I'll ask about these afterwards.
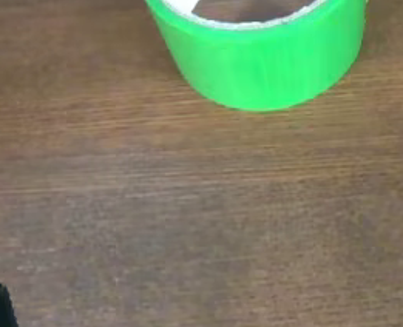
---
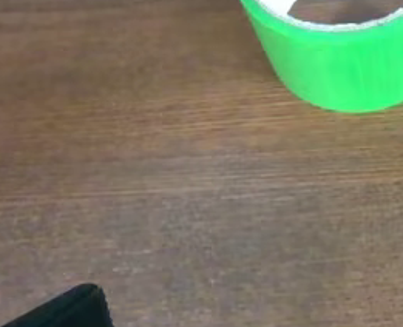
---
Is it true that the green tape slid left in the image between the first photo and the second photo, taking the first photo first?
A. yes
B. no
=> B
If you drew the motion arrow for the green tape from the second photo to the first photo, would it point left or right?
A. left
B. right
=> A
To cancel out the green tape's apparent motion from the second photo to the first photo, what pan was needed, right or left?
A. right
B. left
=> B
